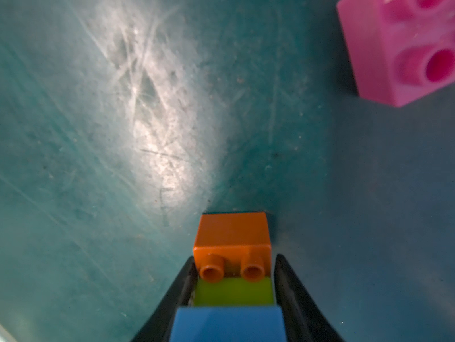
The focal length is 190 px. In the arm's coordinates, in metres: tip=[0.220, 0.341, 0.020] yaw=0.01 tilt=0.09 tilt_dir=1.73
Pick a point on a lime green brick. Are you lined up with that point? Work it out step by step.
Lime green brick: pixel (233, 294)
Going straight down, the gripper lands at: (239, 258)
Gap right in the picture ≈ -0.003 m
Gap up in the picture ≈ 0.011 m (as if seen from straight overhead; perspective puts the point's pixel below the landing spot)
Picture right, in the arm's axes = (cos(yaw), sin(yaw)) = (cos(0.01), sin(0.01)) = (1.000, 0.010)
Picture up, in the arm's axes = (-sin(yaw), cos(yaw)) = (-0.010, 1.000)
Move = gap right × picture right + gap up × picture up = -0.003 × (1.000, 0.010) + 0.011 × (-0.010, 1.000) = (-0.003, 0.011) m
New position = tip + move = (0.220, 0.341) + (-0.003, 0.011) = (0.217, 0.352) m
Distance to move = √((-0.003)² + 0.011²) = 0.011 m
Lined up (within 0.02 m)? 0.011 < 0.02, so yes
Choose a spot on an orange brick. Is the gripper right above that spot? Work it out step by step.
Orange brick: pixel (232, 234)
Going straight down, the gripper lands at: (239, 258)
Gap right in the picture ≈ -0.004 m
Gap up in the picture ≈ 0.027 m
Picture right, in the arm's axes = (cos(yaw), sin(yaw)) = (cos(0.01), sin(0.01)) = (1.000, 0.010)
Picture up, in the arm's axes = (-sin(yaw), cos(yaw)) = (-0.010, 1.000)
Move = gap right × picture right + gap up × picture up = -0.004 × (1.000, 0.010) + 0.027 × (-0.010, 1.000) = (-0.004, 0.027) m
New position = tip + move = (0.220, 0.341) + (-0.004, 0.027) = (0.216, 0.368) m
Distance to move = √((-0.004)² + 0.027²) = 0.027 m
Lined up (within 0.02 m)? 0.027 ≥ 0.02, so no
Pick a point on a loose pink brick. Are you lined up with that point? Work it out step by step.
Loose pink brick: pixel (420, 53)
Going straight down, the gripper lands at: (239, 258)
Gap right in the picture ≈ 0.044 m
Gap up in the picture ≈ 0.090 m
Picture right, in the arm's axes = (cos(yaw), sin(yaw)) = (cos(0.01), sin(0.01)) = (1.000, 0.010)
Picture up, in the arm's axes = (-sin(yaw), cos(yaw)) = (-0.010, 1.000)
Move = gap right × picture right + gap up × picture up = 0.044 × (1.000, 0.010) + 0.090 × (-0.010, 1.000) = (0.043, 0.090) m
New position = tip + move = (0.220, 0.341) + (0.043, 0.090) = (0.263, 0.431) m
Distance to move = √(0.043² + 0.090²) = 0.100 m
Lined up (within 0.02 m)? 0.100 ≥ 0.02, so no
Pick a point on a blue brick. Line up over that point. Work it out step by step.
Blue brick: pixel (228, 324)
Going straight down, the gripper lands at: (239, 258)
Gap right in the picture ≈ -0.005 m
Gap up in the picture ≈ 0.019 m (as if seen from straight overhead; perspective puts the point's pixel below the landing spot)
Picture right, in the arm's axes = (cos(yaw), sin(yaw)) = (cos(0.01), sin(0.01)) = (1.000, 0.010)
Picture up, in the arm's axes = (-sin(yaw), cos(yaw)) = (-0.010, 1.000)
Move = gap right × picture right + gap up × picture up = -0.005 × (1.000, 0.010) + 0.019 × (-0.010, 1.000) = (-0.005, 0.019) m
New position = tip + move = (0.220, 0.341) + (-0.005, 0.019) = (0.215, 0.360) m
Distance to move = √((-0.005)² + 0.019²) = 0.01965 m
Lined up before moving (within 0.02 m)? 0.01965 < 0.02, so yes
